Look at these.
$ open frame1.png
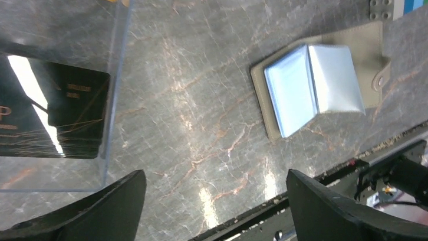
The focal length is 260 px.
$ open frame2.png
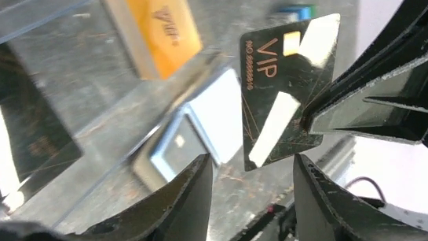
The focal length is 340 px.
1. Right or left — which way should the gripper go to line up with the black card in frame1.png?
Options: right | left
left
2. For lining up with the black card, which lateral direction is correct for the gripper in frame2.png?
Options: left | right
right
